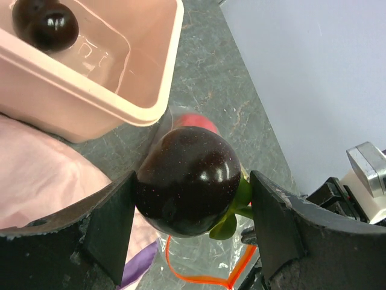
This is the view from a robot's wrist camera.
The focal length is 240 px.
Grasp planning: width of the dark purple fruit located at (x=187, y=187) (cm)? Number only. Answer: 4.9
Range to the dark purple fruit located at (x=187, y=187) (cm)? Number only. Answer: 11.0
